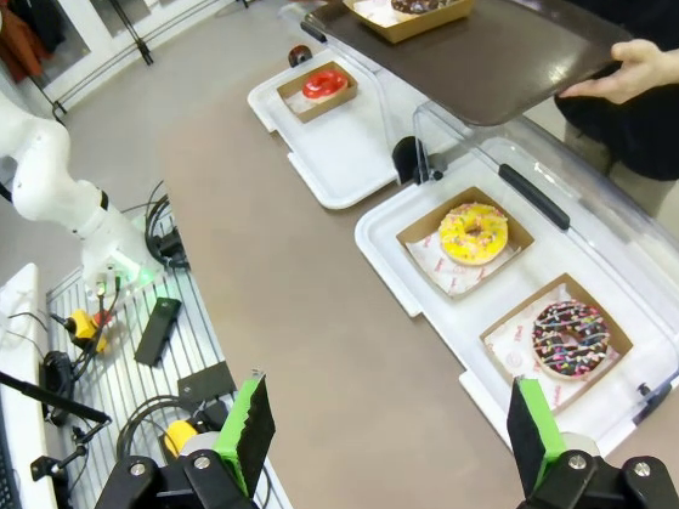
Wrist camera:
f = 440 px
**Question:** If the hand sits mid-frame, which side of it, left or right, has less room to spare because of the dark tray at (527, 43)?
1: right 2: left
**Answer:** 1

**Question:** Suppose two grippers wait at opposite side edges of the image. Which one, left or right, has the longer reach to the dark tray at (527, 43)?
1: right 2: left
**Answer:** 2

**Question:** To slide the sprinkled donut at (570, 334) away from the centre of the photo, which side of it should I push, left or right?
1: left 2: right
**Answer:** 1

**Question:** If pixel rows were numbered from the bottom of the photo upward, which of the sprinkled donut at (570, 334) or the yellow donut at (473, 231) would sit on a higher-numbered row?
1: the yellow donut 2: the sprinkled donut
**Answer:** 1

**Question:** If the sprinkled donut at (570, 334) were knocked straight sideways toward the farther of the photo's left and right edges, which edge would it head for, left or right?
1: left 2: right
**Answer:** 1

